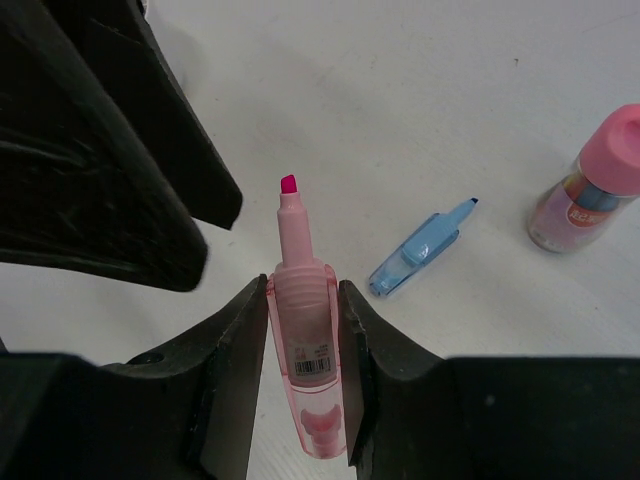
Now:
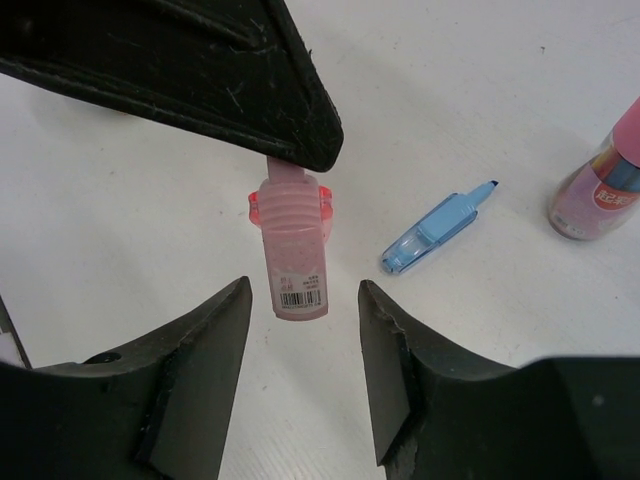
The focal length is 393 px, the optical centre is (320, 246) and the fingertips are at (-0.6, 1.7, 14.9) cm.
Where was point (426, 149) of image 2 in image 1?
[407, 169]
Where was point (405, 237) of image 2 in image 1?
[390, 260]
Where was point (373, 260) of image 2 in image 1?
[360, 283]
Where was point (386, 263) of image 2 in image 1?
[373, 286]
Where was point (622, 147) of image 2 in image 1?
[588, 173]
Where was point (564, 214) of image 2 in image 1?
[542, 230]
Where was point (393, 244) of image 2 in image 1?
[379, 267]
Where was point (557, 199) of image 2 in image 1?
[535, 215]
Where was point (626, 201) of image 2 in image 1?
[597, 219]
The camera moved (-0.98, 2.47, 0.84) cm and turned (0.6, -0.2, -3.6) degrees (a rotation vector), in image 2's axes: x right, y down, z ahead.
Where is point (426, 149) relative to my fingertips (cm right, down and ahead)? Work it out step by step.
Same point in image 1: (407, 169)
Lens distortion: small
Corrected for the turn = (407, 169) rotated by (-0.6, 0.2, 3.6) degrees = (413, 179)
Disparity in y = 179 - 149 = 30 px
Pixels from centre = 179 - 246 = -67 px
Depth = (focal length · move down - pixels from centre · move ahead) / disparity = (393 · 2.47 - (-67) · 0.84) / 30 = (970.71 - (-56.28)) / 30 = 1026.99 / 30 = 34.2 cm
Right of the camera = (x - centre x) · depth / focal length = (426 - 320) · 34.2 / 393 = 9.2 cm
Down from the camera = (y - centre y) · depth / focal length = (149 - 246) · 34.2 / 393 = -8.4 cm
From the fingertips = (right, down, depth) - fingertips = (9.2, -8.4, 34.2) - (-0.6, 1.7, 14.9) = (9.8, -10.1, 19.3) cm
Is that point where the fingertips would close? no
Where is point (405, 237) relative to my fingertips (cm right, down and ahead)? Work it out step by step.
Same point in image 1: (390, 260)
Lens distortion: small
Corrected for the turn = (390, 260) rotated by (-0.6, 0.2, 3.6) degrees = (390, 269)
Disparity in y = 269 - 237 = 32 px
Pixels from centre = 269 - 246 = 23 px
Depth = (focal length · move down - pixels from centre · move ahead) / disparity = (393 · 2.47 - 23 · 0.84) / 32 = (970.71 - 19.32) / 32 = 951.39 / 32 = 29.7 cm
Right of the camera = (x - centre x) · depth / focal length = (405 - 320) · 29.7 / 393 = 6.4 cm
Down from the camera = (y - centre y) · depth / focal length = (237 - 246) · 29.7 / 393 = -0.7 cm
From the fingertips = (right, down, depth) - fingertips = (6.4, -0.7, 29.7) - (-0.6, 1.7, 14.9) = (7.0, -2.4, 14.8) cm
Is that point where the fingertips would close? no
